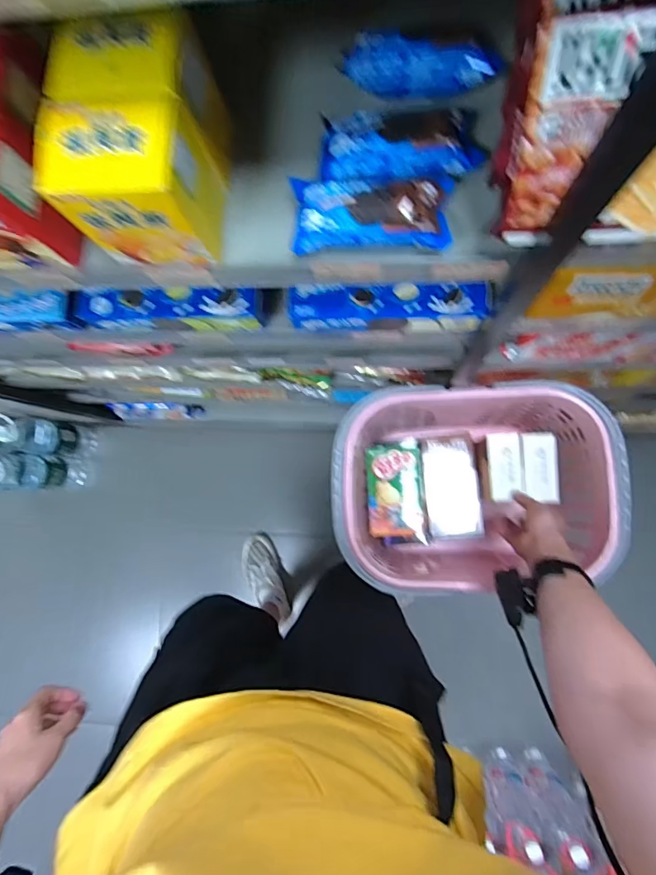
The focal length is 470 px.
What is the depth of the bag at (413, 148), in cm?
36.1
